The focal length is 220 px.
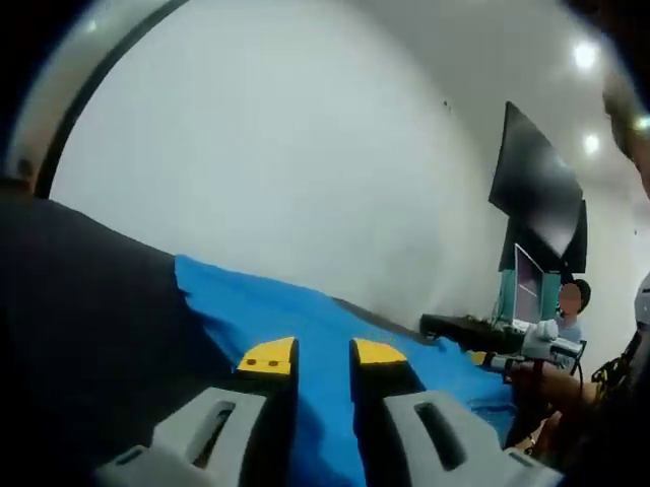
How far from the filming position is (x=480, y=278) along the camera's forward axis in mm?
1843

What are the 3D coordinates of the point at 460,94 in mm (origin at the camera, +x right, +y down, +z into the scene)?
(1153, -1318, 1284)

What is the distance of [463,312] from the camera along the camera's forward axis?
67.83 inches

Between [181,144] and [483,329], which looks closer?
[181,144]

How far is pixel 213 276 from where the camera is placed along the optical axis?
422 mm

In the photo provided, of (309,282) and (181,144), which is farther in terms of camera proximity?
(309,282)

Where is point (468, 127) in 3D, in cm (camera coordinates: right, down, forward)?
(121.6, -102.4, 138.3)

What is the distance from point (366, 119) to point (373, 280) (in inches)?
28.18

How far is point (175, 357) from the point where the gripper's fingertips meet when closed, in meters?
0.14

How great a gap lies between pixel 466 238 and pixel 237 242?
5.361ft

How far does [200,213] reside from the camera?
533 millimetres

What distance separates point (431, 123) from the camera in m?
1.07

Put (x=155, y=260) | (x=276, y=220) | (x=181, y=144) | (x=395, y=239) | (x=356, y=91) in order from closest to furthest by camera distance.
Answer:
1. (x=155, y=260)
2. (x=181, y=144)
3. (x=276, y=220)
4. (x=356, y=91)
5. (x=395, y=239)

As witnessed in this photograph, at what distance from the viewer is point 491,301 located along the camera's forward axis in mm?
1896

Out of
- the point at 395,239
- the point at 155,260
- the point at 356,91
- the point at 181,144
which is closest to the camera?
the point at 155,260

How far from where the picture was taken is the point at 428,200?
1.10 meters

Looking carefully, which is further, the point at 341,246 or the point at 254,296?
the point at 341,246

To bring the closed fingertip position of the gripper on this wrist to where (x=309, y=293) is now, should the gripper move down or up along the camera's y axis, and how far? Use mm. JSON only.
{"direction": "down", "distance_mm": 93}

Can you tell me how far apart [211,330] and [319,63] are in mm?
951

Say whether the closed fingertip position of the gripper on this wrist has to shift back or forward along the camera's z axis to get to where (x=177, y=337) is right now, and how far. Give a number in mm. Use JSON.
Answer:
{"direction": "forward", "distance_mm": 34}

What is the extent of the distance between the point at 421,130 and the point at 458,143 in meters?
0.52

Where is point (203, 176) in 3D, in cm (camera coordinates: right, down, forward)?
(-36.1, -19.6, 52.0)

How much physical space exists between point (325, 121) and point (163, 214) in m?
0.63

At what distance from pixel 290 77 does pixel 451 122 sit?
1247 millimetres

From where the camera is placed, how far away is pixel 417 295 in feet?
3.86

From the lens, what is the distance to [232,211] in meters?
0.59

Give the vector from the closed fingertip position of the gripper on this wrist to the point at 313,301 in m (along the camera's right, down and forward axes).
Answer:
(-0.040, 0.099, 0.421)
